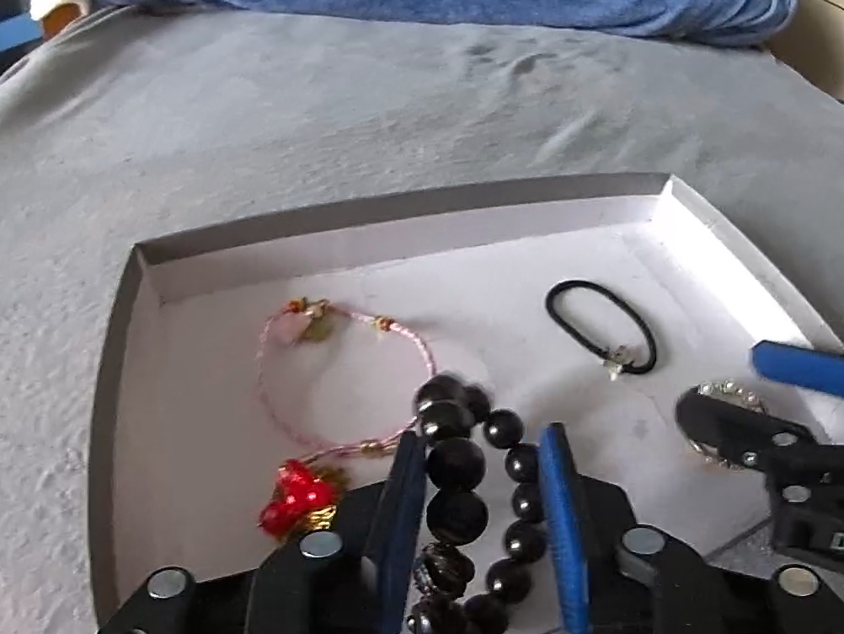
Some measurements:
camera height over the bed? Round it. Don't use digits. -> six inches
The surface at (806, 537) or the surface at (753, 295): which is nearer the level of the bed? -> the surface at (753, 295)
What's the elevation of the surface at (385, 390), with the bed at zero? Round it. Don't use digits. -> zero inches
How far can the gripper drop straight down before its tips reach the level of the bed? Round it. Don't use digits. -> two inches
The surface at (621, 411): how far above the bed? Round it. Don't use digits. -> zero inches
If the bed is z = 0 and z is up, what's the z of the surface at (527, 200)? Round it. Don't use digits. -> one inch
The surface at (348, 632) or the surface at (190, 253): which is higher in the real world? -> the surface at (348, 632)
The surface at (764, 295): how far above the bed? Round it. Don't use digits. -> one inch
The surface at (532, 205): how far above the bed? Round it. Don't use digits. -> one inch
